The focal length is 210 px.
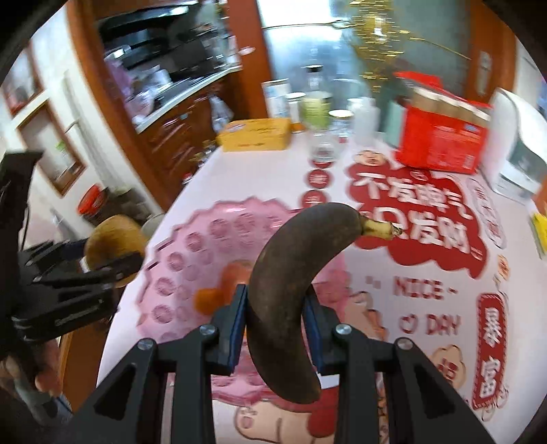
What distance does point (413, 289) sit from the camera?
0.848 ft

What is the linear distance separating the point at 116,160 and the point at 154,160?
267mm

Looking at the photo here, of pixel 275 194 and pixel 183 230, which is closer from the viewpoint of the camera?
pixel 183 230

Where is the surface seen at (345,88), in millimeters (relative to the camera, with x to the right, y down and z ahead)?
(206, -422, 468)

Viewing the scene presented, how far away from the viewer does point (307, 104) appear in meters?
0.447

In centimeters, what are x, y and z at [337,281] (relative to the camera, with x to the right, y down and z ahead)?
(7.0, 5.2, 22.2)

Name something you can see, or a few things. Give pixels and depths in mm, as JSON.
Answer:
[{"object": "pear", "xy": [115, 241], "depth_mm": 146}, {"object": "dark brown overripe banana", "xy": [291, 294], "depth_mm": 101}, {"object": "bowl", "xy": [191, 246], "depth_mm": 311}]

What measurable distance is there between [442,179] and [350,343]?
523mm

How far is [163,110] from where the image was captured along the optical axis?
102.4 cm

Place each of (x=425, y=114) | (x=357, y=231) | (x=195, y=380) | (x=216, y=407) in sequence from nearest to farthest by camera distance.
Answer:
(x=195, y=380), (x=357, y=231), (x=216, y=407), (x=425, y=114)

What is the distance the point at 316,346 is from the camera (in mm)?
71

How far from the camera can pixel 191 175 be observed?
1.393m

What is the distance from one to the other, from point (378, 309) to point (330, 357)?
236mm

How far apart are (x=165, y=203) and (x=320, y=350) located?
1.360m

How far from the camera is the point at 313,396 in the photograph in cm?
10.4

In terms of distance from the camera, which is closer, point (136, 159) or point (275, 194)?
point (275, 194)

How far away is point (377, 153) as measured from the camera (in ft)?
1.484

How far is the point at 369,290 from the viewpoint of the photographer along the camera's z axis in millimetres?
272
